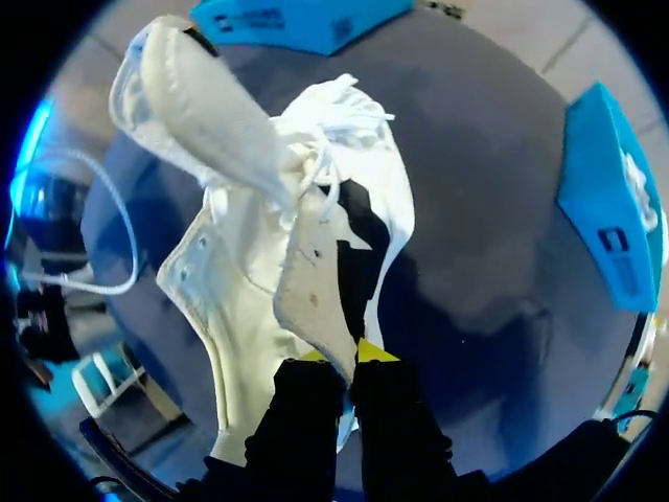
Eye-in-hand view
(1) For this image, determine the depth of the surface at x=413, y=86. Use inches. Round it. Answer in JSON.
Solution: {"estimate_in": 9}
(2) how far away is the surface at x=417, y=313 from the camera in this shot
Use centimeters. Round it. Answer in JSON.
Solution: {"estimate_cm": 22}
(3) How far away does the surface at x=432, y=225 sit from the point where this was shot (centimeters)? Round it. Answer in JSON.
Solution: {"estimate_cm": 22}
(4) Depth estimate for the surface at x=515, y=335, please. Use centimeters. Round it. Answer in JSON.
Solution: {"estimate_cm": 21}
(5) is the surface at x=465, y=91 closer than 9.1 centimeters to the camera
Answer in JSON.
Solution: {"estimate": false}
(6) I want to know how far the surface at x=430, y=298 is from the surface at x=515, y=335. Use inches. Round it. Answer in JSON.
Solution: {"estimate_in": 6}
